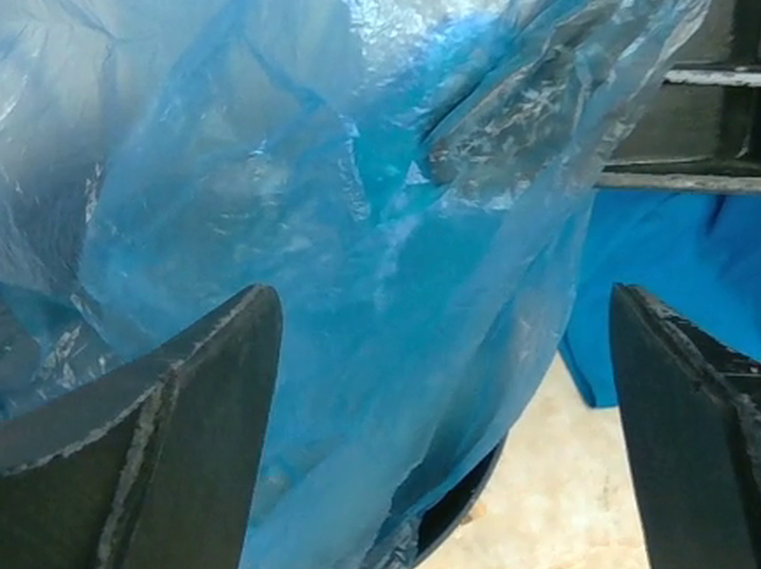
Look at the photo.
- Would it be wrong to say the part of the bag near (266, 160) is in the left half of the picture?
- No
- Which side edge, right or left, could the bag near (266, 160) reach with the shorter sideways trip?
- Left
